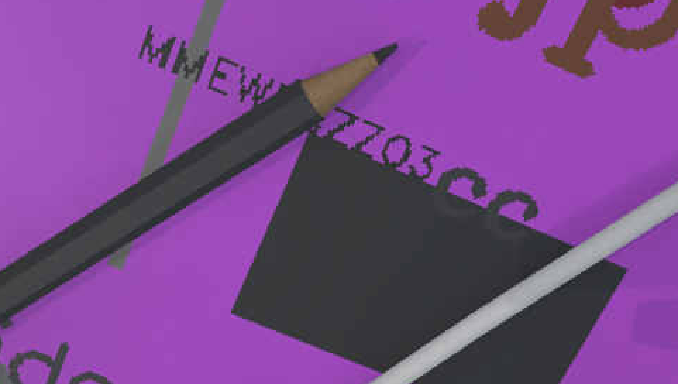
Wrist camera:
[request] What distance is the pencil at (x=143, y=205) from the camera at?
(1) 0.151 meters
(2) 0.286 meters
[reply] (1)
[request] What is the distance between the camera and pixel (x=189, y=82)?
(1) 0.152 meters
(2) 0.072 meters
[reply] (1)
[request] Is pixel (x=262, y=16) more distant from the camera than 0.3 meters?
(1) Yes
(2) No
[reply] (2)
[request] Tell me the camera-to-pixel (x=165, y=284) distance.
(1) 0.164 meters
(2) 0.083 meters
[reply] (1)
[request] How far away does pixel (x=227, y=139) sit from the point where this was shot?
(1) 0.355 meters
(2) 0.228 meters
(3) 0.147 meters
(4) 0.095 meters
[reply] (3)
